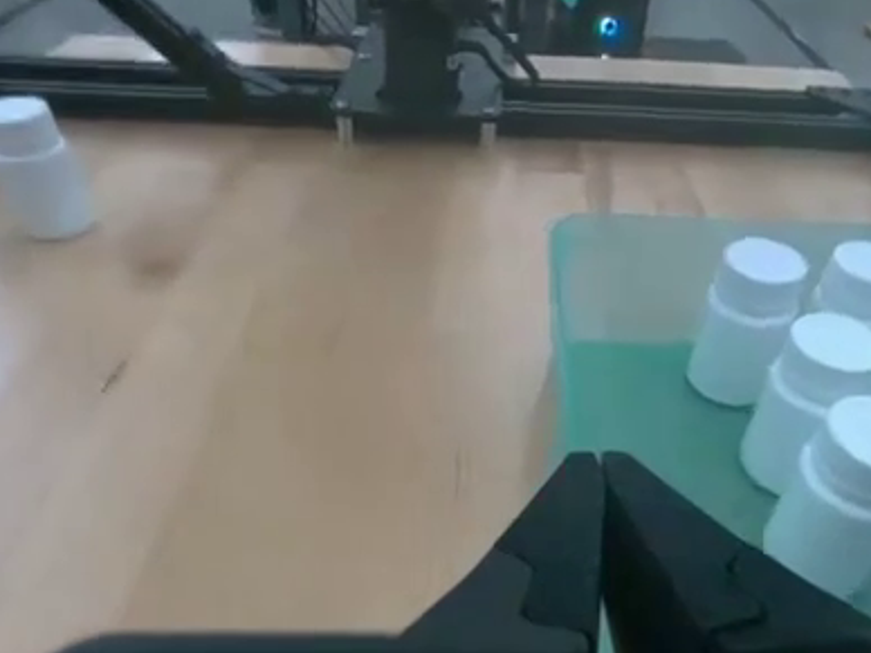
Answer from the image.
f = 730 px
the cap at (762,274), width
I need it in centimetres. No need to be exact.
3

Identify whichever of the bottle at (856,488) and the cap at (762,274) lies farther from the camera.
cap

